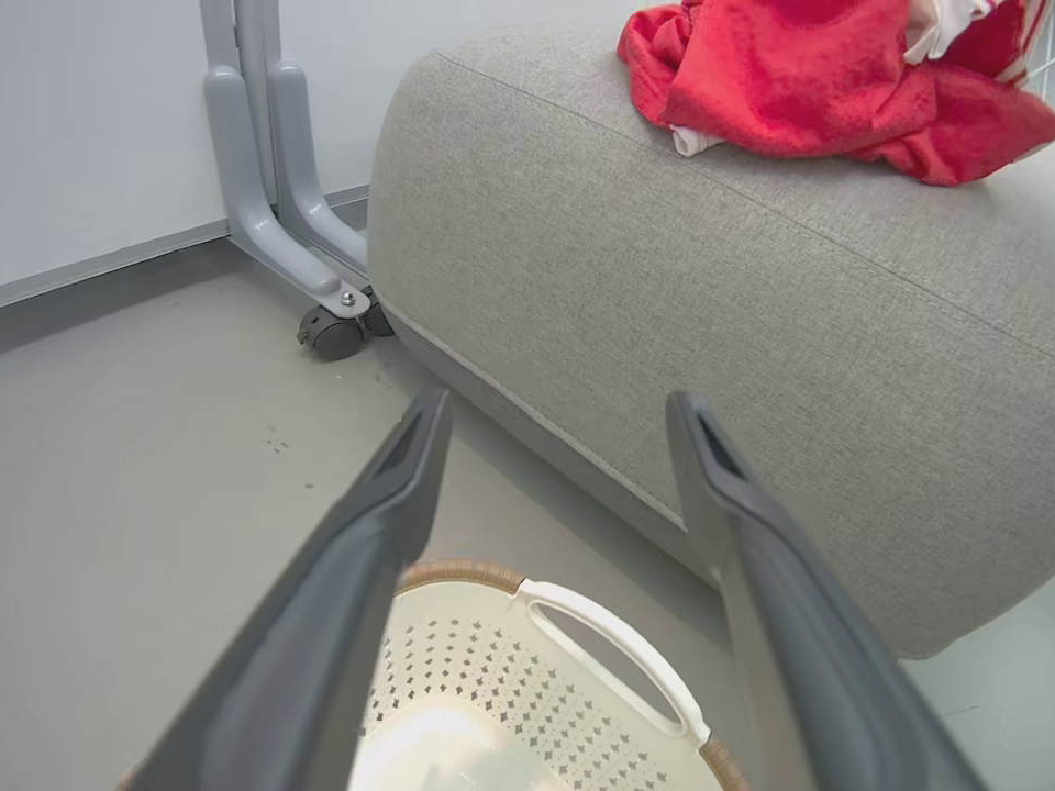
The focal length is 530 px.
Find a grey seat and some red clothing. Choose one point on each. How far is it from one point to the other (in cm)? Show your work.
Grey seat: at (772, 329), depth ≈ 30.3 cm
Red clothing: at (804, 88), depth ≈ 28.2 cm
Offset across the image ≈ 12.8 cm
Depth offset = 30.3 - 28.2 = 2.1 cm
Total distance = √(offset across the image² + depth offset²) = √(12.8² + 2.1²) = 13.0 cm
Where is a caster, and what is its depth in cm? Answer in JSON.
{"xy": [328, 329], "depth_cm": 58.2}
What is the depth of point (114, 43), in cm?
43.9
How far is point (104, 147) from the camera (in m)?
0.477
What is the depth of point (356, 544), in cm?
7.5
